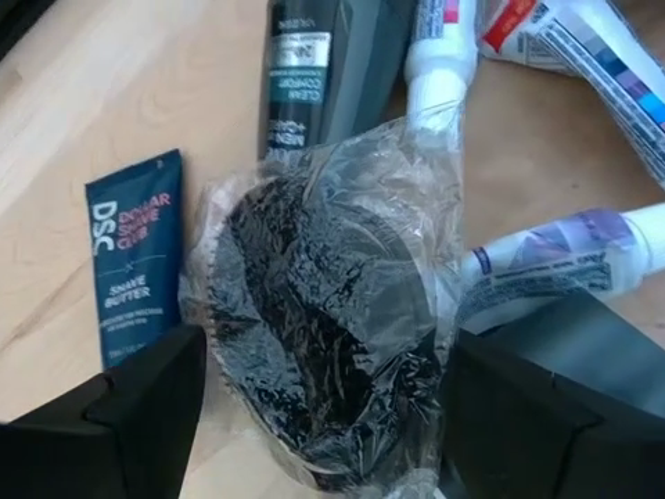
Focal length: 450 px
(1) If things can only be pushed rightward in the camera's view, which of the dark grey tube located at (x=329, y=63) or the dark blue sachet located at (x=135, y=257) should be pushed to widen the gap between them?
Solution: The dark grey tube.
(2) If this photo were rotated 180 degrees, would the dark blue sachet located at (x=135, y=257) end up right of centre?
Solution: Yes.
